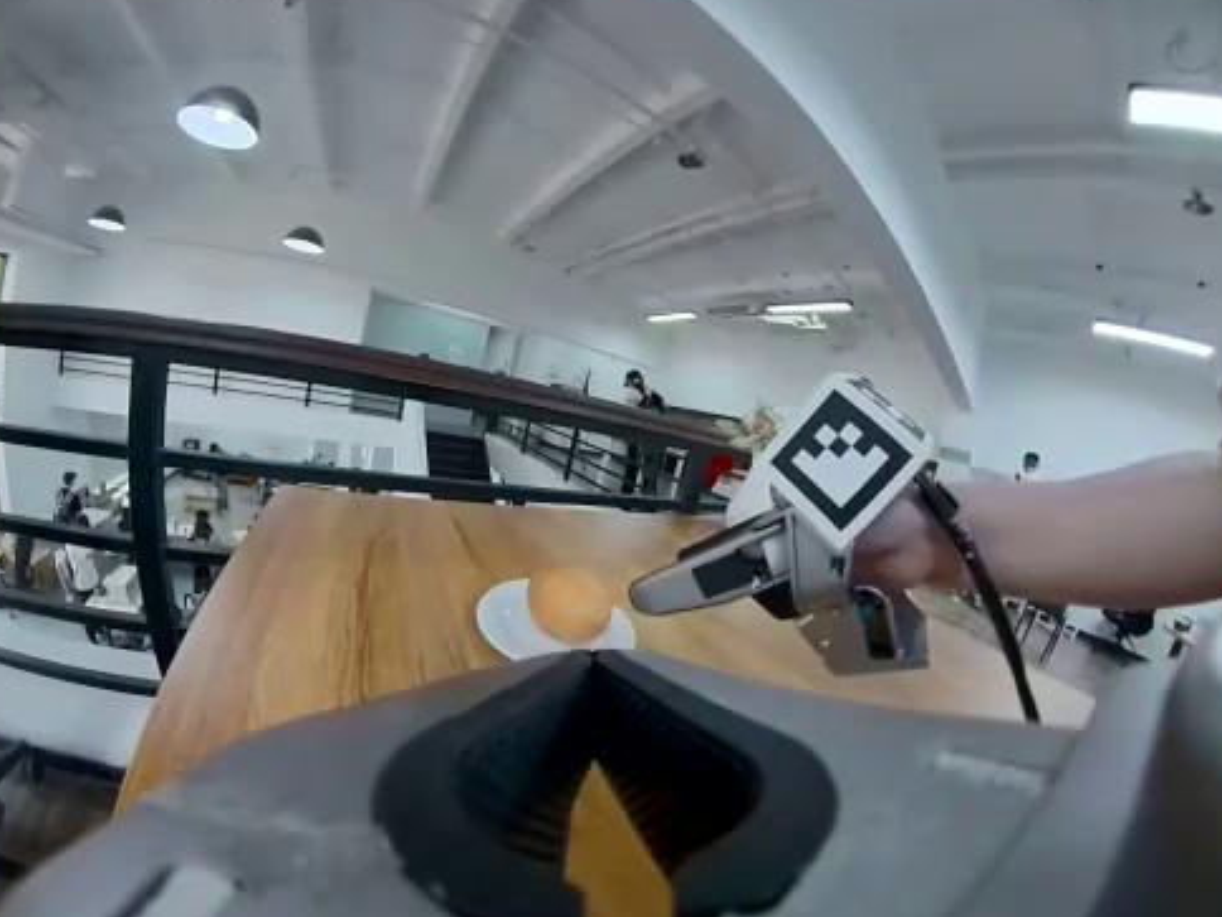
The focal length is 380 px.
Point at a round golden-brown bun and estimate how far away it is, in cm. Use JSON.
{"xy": [574, 607], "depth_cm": 31.0}
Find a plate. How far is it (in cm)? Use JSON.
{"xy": [506, 620], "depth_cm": 34.0}
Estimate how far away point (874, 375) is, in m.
4.268
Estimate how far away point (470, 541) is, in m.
0.508
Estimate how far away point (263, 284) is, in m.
4.555
